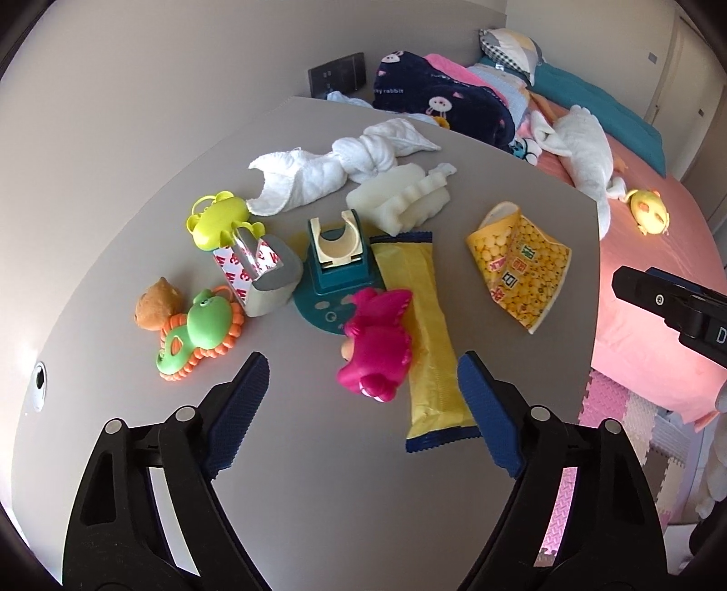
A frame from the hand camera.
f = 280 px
In this image, the spot at <471, 148> is behind the spot at <191, 314> by roughly 13 cm.
Between the spot at <490, 221> and the spot at <508, 240>, the greater distance from the camera belongs to the spot at <490, 221>.
Looking through the camera, the spot at <524, 286> is about 18 cm away.
